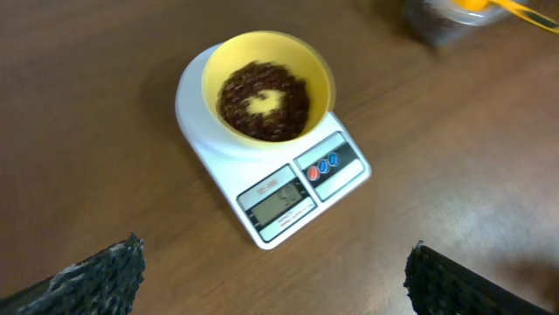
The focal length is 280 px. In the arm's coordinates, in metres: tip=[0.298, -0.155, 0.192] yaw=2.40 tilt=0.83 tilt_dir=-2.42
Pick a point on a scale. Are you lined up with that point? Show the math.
Scale: pixel (282, 183)
Going straight down, the gripper lands at: (253, 264)
Offset right in the picture ≈ 0.027 m
Offset up in the picture ≈ 0.080 m
Picture right, in the arm's axes = (cos(yaw), sin(yaw)) = (cos(2.40), sin(2.40)) = (-0.737, 0.675)
Picture up, in the arm's axes = (-sin(yaw), cos(yaw)) = (-0.675, -0.737)
Move = offset right * picture right + offset up * picture up = 0.027 * (-0.737, 0.675) + 0.080 * (-0.675, -0.737) = (-0.074, -0.041) m
Target = tip + move = (0.298, -0.155) + (-0.074, -0.041) = (0.224, -0.196) m
Length of the move = sqrt((-0.074)^2 + (-0.041)^2) = 0.085 m
Lined up (within 0.02 m)? 0.085 >= 0.02, so no
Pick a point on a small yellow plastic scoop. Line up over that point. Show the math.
Small yellow plastic scoop: pixel (530, 17)
Going straight down, the gripper lands at: (253, 264)
Offset right in the picture ≈ 0.318 m
Offset up in the picture ≈ 0.282 m
Picture right, in the arm's axes = (cos(yaw), sin(yaw)) = (cos(2.40), sin(2.40)) = (-0.737, 0.675)
Picture up, in the arm's axes = (-sin(yaw), cos(yaw)) = (-0.675, -0.737)
Move = offset right * picture right + offset up * picture up = 0.318 * (-0.737, 0.675) + 0.282 * (-0.675, -0.737) = (-0.425, 0.007) m
Target = tip + move = (0.298, -0.155) + (-0.425, 0.007) = (-0.127, -0.148) m
Length of the move = sqrt((-0.425)^2 + 0.007^2) = 0.425 m
Lined up already (within 0.02 m)? 0.425 >= 0.02, so no
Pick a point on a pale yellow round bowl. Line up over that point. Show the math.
Pale yellow round bowl: pixel (263, 46)
Going straight down, the gripper lands at: (253, 264)
Offset right in the picture ≈ -0.002 m
Offset up in the picture ≈ 0.210 m
Picture right, in the arm's axes = (cos(yaw), sin(yaw)) = (cos(2.40), sin(2.40)) = (-0.737, 0.675)
Picture up, in the arm's axes = (-sin(yaw), cos(yaw)) = (-0.675, -0.737)
Move = offset right * picture right + offset up * picture up = -0.002 * (-0.737, 0.675) + 0.210 * (-0.675, -0.737) = (-0.140, -0.156) m
Target = tip + move = (0.298, -0.155) + (-0.140, -0.156) = (0.158, -0.311) m
Length of the move = sqrt((-0.140)^2 + (-0.156)^2) = 0.210 m
Lined up already (within 0.02 m)? 0.210 >= 0.02, so no
